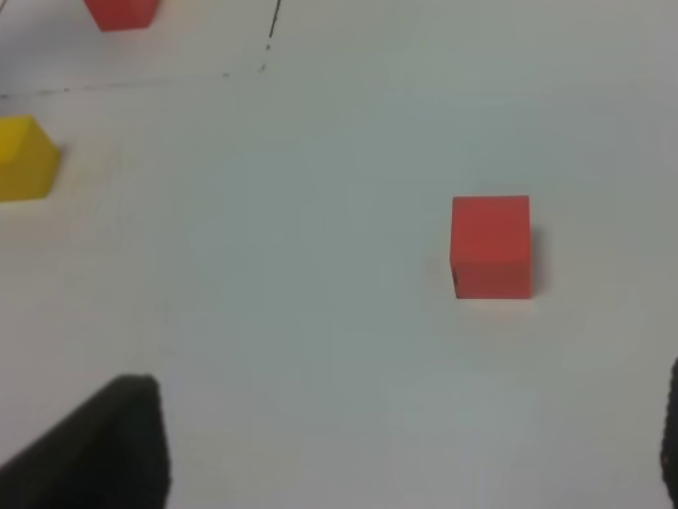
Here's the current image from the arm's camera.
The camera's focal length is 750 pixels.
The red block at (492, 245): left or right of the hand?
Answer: Right.
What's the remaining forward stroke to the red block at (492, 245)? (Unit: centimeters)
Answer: 24.0 centimeters.
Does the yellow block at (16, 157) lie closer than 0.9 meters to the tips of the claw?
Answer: Yes.
